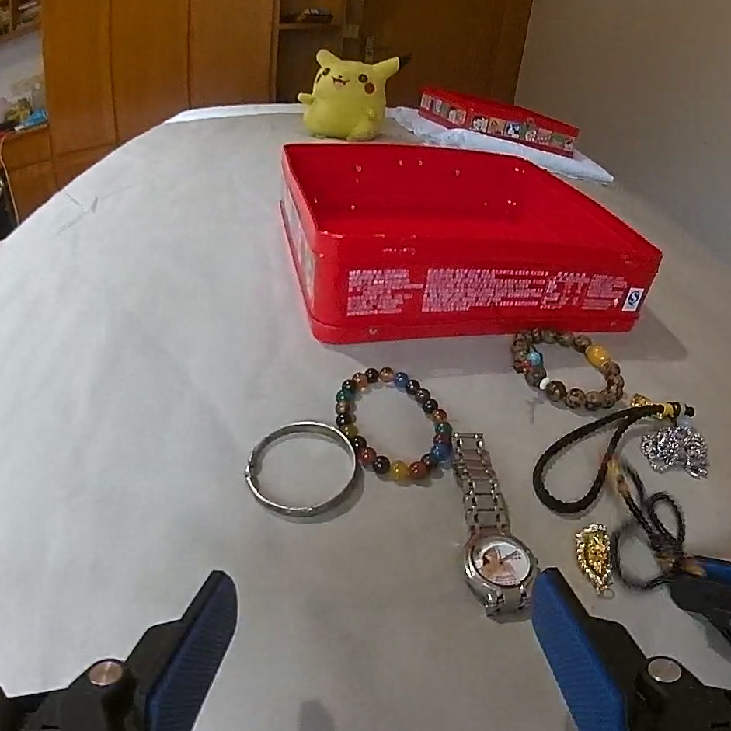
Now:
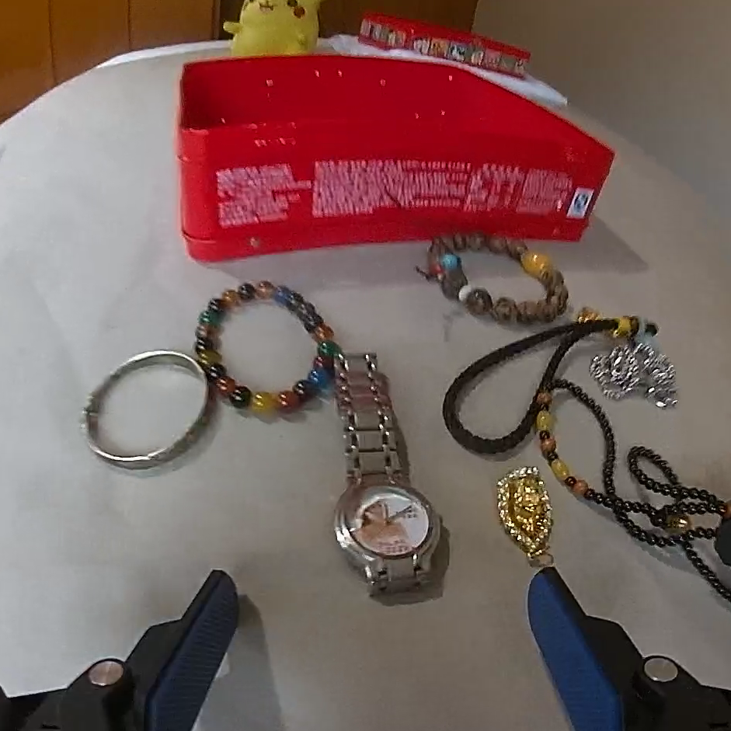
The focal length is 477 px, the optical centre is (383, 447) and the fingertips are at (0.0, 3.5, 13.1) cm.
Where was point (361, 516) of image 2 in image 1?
[482, 557]
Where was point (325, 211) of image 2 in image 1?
[432, 308]
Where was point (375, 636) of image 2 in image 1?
[492, 644]
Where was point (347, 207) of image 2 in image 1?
[449, 305]
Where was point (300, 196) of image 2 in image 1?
[413, 295]
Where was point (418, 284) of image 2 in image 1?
[506, 373]
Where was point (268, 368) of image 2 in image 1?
[399, 442]
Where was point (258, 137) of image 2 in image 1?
[385, 245]
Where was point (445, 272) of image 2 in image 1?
[530, 366]
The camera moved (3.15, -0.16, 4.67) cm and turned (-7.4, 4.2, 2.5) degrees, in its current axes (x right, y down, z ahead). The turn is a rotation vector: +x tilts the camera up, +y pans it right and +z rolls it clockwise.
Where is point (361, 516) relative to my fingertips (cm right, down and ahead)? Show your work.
Match in image 1: (482, 557)
Lens distortion: small
Without the rotation = (482, 557) rotated by (7.4, -4.2, -2.5) degrees = (448, 489)
Shift in x = 448 − 361 = 87 px
Pixels from centre = 448 − 383 = 65 px
Depth = (focal length × move right − pixels from centre × move ahead) ÷ shift = (477 × 3.15 − 65 × 4.67) ÷ 87 = (1502.55 − 303.55) ÷ 87 = 1199 ÷ 87 = 13.8 cm
Right of the camera = (x − centre x) × depth ÷ focal length = (361 − 383) × 13.8 ÷ 477 = -0.6 cm
Down from the camera = (y − centre y) × depth ÷ focal length = (516 − 447) × 13.8 ÷ 477 = 2.0 cm
From the fingertips = (right, down, depth) − fingertips = (-0.6, 2.0, 13.8) − (0.0, 3.5, 13.1) = (-0.6, -1.5, 0.7) cm
If I closed now, would that point be between the fingertips? maybe
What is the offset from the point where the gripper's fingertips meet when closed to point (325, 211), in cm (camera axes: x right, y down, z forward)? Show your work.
Match in image 1: (432, 308)
Lens distortion: too large to triangulate
Estimated depth ≈ 20.4 cm
Right of the camera ≈ -2.7 cm
Down from the camera ≈ -11.1 cm
From the fingertips = (right, down, depth) − fingertips = (-2.7, -11.1, 20.4) − (0.0, 3.5, 13.1) = (-2.7, -14.6, 7.3) cm
If I closed now, would that point be between the fingertips? no
